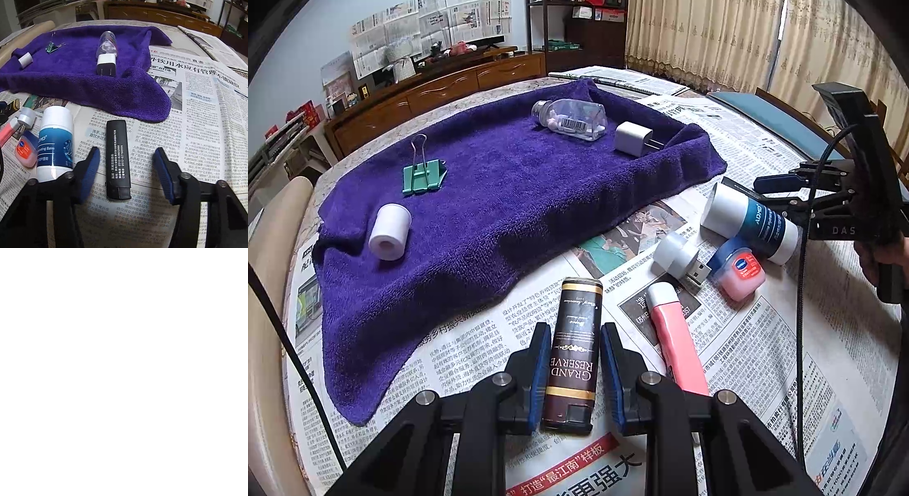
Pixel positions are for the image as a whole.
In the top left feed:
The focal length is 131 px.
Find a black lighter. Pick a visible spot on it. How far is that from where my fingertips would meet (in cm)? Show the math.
Where the fingertips would meet: at (128, 153), depth ≈ 12.9 cm
Black lighter: at (118, 159), depth ≈ 11.2 cm
Forward = object depth − fingertip depth = 11.2 − 12.9 = -1.7 cm
Right of the fingertips ≈ -0.9 cm
Down from the fingertips ≈ 0.1 cm
Distance = √(forward² + right² + down²) = √((-1.7)² + (-0.9)² + 0.1²) = 1.9 cm
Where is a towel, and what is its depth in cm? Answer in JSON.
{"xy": [82, 79], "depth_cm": 13.7}
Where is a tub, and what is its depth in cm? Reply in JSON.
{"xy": [55, 142], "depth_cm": 9.7}
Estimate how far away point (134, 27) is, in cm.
24.8
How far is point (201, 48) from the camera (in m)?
0.282
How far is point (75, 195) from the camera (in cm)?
6.1
